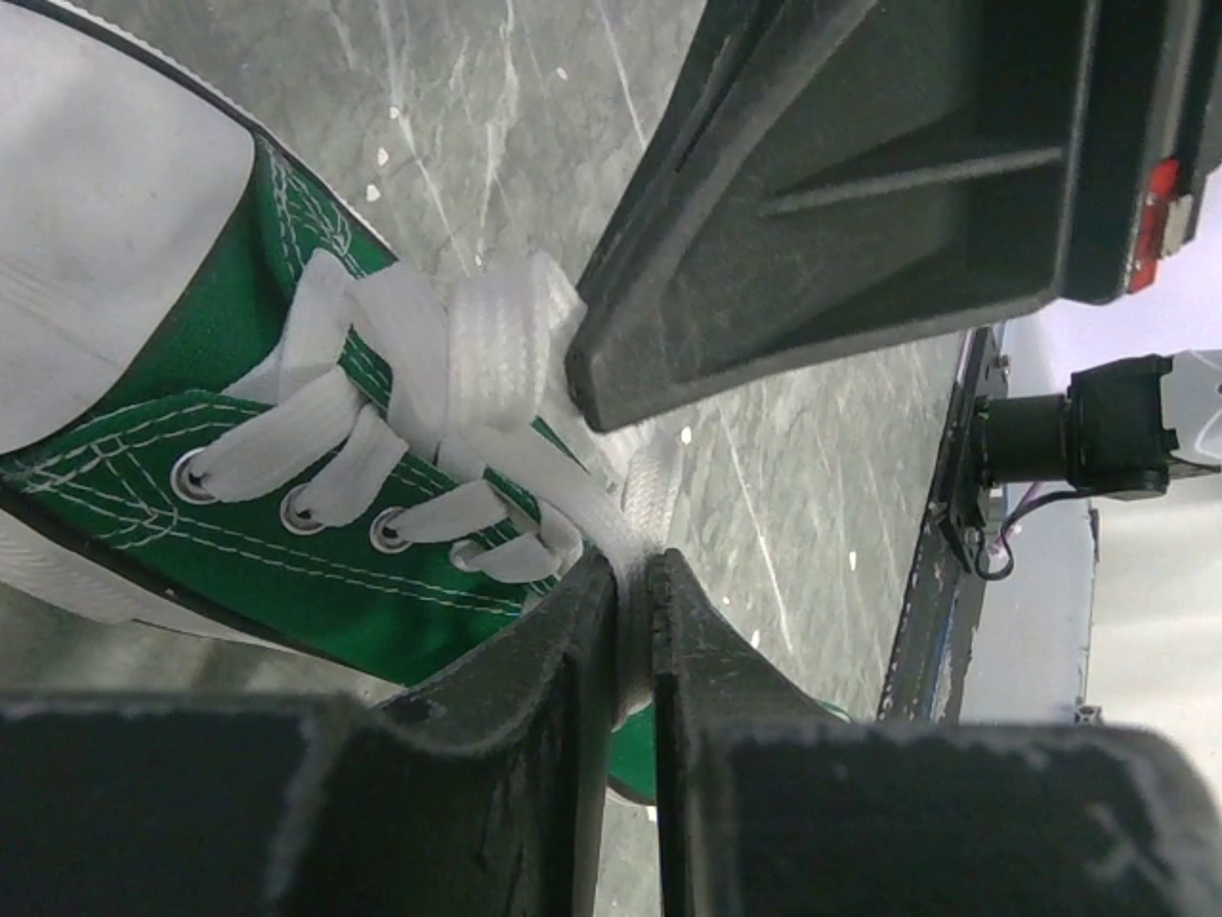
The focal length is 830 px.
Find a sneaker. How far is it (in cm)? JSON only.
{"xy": [203, 428], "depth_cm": 12.4}
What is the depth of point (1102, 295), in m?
0.13
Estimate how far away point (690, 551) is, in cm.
30.9
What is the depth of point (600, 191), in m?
0.28
